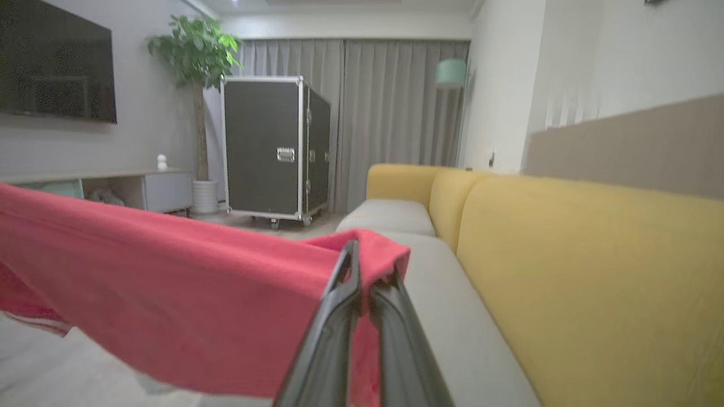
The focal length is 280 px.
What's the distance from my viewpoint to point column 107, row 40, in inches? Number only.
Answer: 76.7
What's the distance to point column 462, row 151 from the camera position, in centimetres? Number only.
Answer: 292.4
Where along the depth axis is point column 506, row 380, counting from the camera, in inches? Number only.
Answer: 18.3
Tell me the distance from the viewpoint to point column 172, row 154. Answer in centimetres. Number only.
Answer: 277.5
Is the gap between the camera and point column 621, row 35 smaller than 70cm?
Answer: no
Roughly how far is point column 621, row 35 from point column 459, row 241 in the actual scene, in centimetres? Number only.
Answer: 111.1
